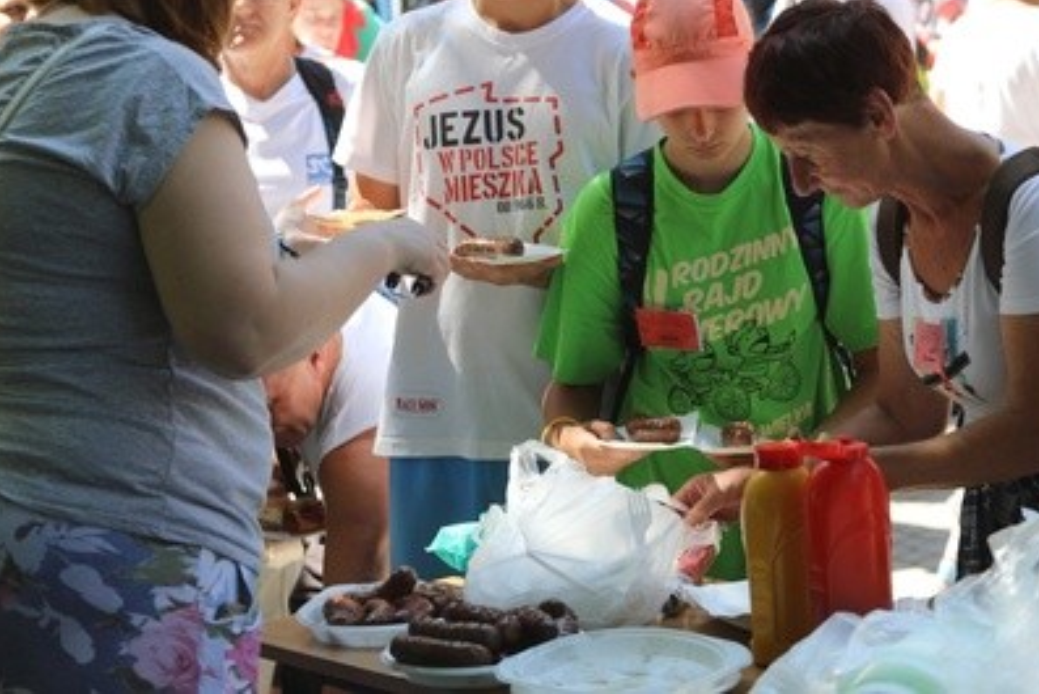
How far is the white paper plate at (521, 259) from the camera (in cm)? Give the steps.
Opposite edges: (471, 260), (561, 249)
Physical size: about 16.9 cm
Size in the image = sqrt((561 - 471)^2 + (260 - 249)^2) = 91 px
Focal length: about 2320 px
Distance from the camera = focal length * physical size / size in the image = 2320 * 16.9 / 91 = 430.9 cm
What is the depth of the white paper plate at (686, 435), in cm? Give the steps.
Opposite edges: (602, 440), (754, 450)
Physical size: about 26.6 cm
Size in the image = sqrt((754 - 602)^2 + (450 - 440)^2) = 152 px
Distance from the camera = focal length * physical size / size in the image = 2320 * 26.6 / 152 = 406.0 cm
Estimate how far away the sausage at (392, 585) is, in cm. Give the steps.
Opposite edges: (379, 598), (411, 569)
Physical size: about 6.7 cm
Size in the image = sqrt((411 - 379)^2 + (598 - 569)^2) = 43 px
Distance from the camera = focal length * physical size / size in the image = 2320 * 6.7 / 43 = 361.5 cm
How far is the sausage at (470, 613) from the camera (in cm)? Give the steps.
Opposite edges: (440, 608), (503, 614)
Physical size: about 9.4 cm
Size in the image = sqrt((503 - 440)^2 + (614 - 608)^2) = 63 px
Distance from the camera = focal length * physical size / size in the image = 2320 * 9.4 / 63 = 346.2 cm
